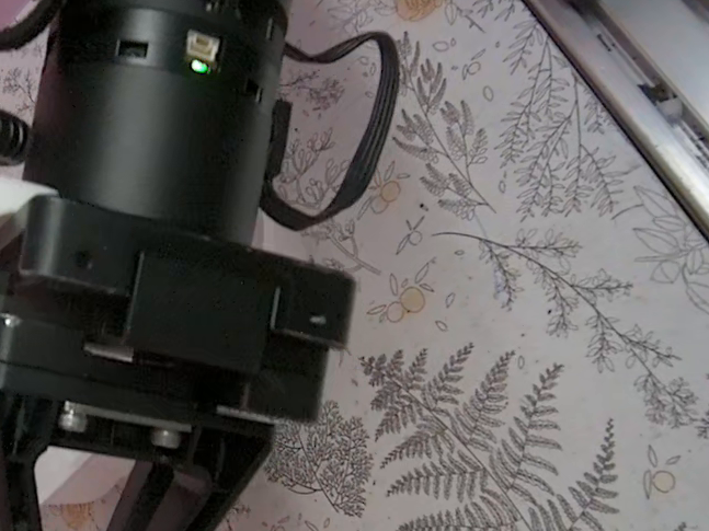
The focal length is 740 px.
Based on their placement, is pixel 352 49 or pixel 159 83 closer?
pixel 159 83

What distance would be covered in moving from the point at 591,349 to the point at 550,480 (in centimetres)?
5.4

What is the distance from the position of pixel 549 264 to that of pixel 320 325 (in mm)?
248

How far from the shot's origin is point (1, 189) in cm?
13.2

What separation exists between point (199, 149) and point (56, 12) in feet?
0.167

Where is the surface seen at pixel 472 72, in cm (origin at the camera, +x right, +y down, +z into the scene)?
(5.2, -8.9, 41.7)

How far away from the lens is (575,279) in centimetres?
36.7

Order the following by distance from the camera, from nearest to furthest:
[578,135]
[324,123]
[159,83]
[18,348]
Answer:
[18,348], [159,83], [578,135], [324,123]

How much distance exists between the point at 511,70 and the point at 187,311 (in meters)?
0.314

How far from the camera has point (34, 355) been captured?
127mm

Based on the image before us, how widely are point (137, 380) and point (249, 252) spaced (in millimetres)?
33

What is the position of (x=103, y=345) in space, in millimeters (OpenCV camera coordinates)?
(-49, 14, 136)

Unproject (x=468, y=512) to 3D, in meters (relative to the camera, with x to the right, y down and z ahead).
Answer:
(0.046, 0.105, 0.354)

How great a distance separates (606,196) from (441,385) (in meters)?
0.103

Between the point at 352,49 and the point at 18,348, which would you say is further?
the point at 352,49

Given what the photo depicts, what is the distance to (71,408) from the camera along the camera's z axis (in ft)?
0.447

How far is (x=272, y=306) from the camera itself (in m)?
0.136

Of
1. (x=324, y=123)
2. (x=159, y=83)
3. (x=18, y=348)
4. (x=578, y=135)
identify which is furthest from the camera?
(x=324, y=123)

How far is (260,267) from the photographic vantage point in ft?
0.441

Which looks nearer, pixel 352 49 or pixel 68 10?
pixel 68 10

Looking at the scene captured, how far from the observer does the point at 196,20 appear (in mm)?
156

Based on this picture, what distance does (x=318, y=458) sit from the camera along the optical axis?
0.389m

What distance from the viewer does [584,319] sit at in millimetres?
361
